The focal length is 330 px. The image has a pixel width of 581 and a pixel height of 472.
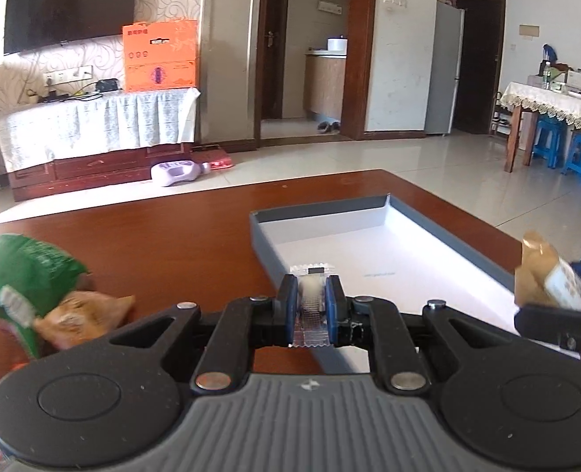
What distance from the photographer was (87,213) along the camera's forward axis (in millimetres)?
396

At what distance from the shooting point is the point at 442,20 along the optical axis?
2.740 metres

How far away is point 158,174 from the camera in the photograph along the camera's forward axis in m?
1.686

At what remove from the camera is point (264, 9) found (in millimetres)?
1942

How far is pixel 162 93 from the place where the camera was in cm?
155.4

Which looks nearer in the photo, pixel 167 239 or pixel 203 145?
pixel 167 239

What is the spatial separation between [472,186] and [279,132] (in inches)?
70.71

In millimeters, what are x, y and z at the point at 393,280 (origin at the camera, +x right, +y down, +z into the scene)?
(94, 42, 293)

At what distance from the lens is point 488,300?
26.2 centimetres

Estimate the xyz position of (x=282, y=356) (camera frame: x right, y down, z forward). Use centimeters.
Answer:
(-0.7, 8.4, 22.0)

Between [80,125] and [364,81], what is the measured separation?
2287mm

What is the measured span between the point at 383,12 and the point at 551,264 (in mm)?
3100

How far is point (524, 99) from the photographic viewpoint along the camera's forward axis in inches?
78.40

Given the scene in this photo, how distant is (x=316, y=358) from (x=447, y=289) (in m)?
0.148

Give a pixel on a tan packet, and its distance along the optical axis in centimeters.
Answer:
[79,318], 18.1 centimeters

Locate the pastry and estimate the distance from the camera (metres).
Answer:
(546,274), 0.118 metres

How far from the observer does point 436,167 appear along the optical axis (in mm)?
2310

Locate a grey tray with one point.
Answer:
(268, 234)

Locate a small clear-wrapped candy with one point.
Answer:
(312, 309)

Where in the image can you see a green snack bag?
(17,282)

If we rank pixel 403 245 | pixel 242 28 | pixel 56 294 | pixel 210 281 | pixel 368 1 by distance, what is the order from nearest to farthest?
pixel 56 294
pixel 210 281
pixel 403 245
pixel 242 28
pixel 368 1

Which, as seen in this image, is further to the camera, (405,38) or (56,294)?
(405,38)
